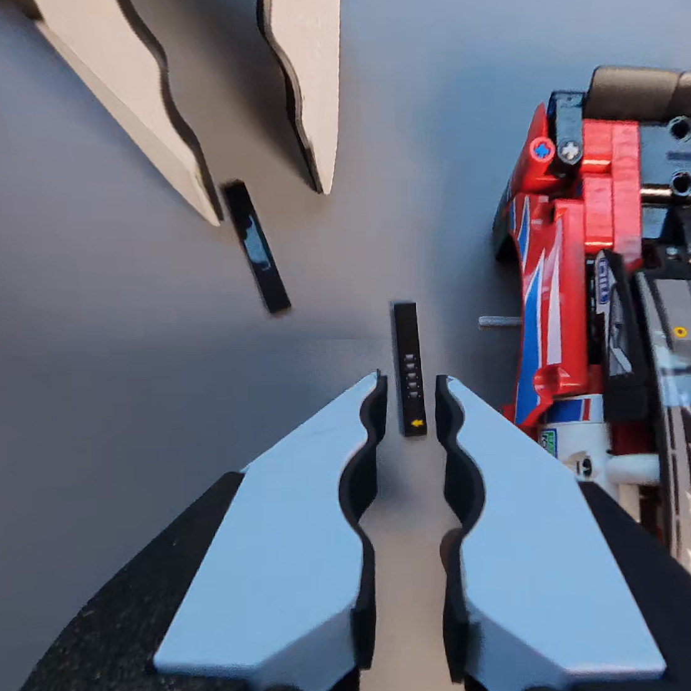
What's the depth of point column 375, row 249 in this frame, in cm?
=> 19.3 cm
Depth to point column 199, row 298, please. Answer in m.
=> 0.193 m
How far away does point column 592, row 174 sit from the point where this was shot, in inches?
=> 5.6 in
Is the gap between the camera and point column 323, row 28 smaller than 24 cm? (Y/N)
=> Y
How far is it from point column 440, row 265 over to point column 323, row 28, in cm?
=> 7.7 cm
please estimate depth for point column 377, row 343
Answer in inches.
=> 7.2 in
